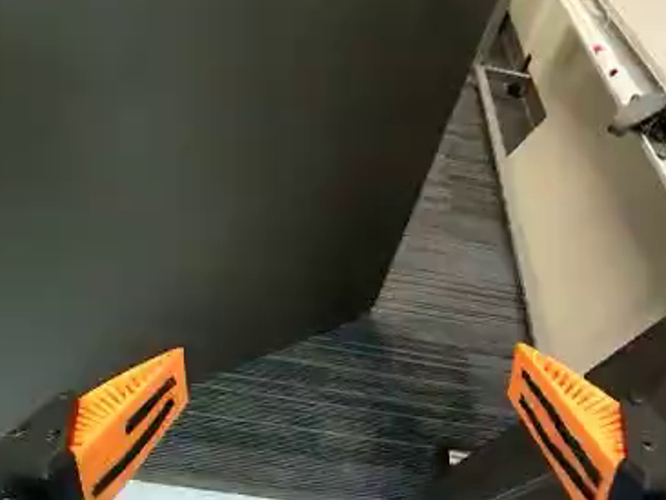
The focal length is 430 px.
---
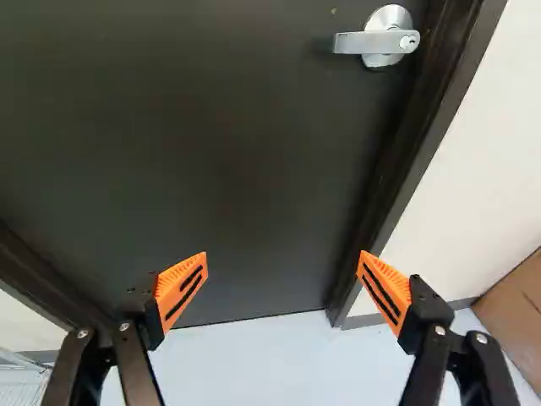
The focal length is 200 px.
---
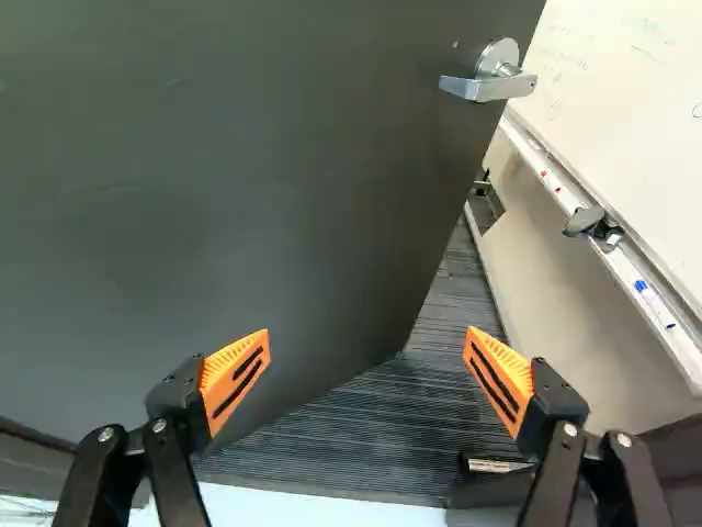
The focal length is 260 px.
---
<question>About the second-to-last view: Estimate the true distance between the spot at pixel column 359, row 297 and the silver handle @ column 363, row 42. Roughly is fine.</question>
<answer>0.73 m</answer>
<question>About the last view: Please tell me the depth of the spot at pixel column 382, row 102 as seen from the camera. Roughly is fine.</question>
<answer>0.36 m</answer>
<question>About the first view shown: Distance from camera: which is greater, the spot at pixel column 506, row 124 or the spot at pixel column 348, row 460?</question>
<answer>the spot at pixel column 506, row 124</answer>
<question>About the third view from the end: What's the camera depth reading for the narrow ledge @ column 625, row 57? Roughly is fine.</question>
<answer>0.97 m</answer>
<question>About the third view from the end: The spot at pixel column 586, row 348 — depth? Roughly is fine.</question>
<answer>1.12 m</answer>
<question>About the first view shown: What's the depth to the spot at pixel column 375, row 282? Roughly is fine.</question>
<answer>1.15 m</answer>
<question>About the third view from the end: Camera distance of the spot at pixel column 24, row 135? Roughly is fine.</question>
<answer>0.45 m</answer>
